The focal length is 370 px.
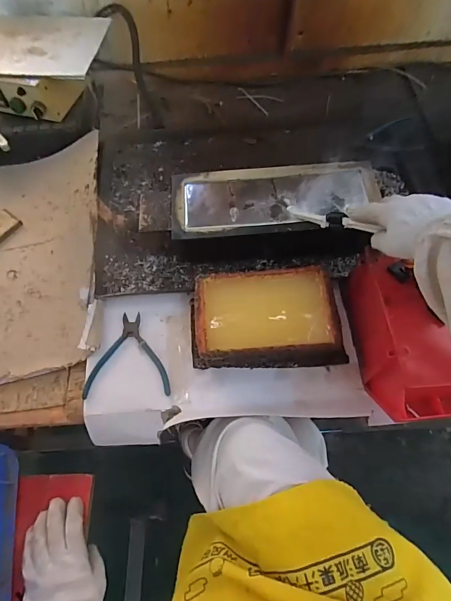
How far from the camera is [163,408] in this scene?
54.3 centimetres

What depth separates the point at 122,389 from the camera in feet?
1.84

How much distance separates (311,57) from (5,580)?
3.909ft

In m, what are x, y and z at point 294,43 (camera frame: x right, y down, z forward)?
(0.168, -0.622, 0.904)

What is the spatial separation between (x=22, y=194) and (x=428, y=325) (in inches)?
31.33

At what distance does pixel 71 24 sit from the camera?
2.589 ft

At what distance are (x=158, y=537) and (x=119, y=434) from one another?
57.7 centimetres

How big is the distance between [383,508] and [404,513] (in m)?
0.07

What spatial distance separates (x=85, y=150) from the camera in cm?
75.9

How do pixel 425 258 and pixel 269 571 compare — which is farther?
pixel 269 571

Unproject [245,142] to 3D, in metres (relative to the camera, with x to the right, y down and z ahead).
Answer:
(0.044, -0.340, 0.802)

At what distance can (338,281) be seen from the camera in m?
0.64

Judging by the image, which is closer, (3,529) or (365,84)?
(3,529)

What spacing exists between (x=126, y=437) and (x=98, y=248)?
32.9 centimetres

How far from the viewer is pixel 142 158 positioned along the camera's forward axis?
798 millimetres

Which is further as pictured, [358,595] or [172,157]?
[172,157]

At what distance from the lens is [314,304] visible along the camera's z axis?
0.56m

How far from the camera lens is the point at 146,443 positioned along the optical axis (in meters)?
0.55

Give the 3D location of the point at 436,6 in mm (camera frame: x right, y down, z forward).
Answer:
(492, -685, 870)

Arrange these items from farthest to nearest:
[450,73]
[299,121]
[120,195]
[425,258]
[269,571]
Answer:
[450,73] → [299,121] → [120,195] → [269,571] → [425,258]

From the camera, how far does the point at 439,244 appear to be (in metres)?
0.34

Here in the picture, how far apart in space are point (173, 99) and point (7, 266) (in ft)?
1.79

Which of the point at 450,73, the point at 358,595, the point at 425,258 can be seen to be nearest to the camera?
the point at 425,258
